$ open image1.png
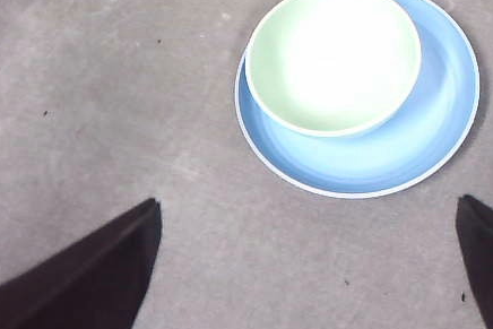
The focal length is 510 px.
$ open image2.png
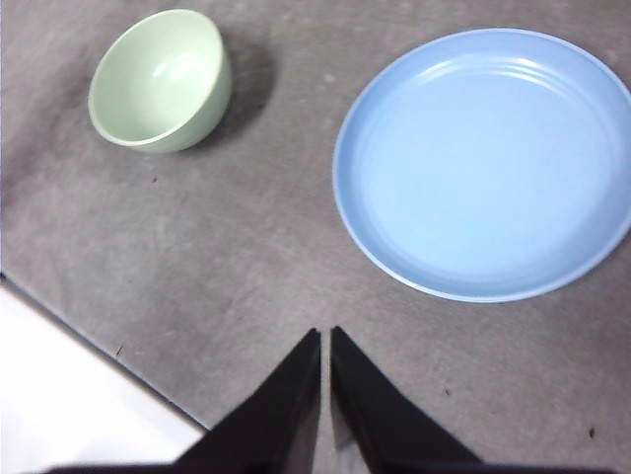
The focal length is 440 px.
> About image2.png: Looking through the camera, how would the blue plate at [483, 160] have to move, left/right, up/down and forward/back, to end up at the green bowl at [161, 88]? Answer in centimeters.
left 27.4, up 8.8 and forward 10.7
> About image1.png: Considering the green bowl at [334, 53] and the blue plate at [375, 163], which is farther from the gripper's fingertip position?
green bowl
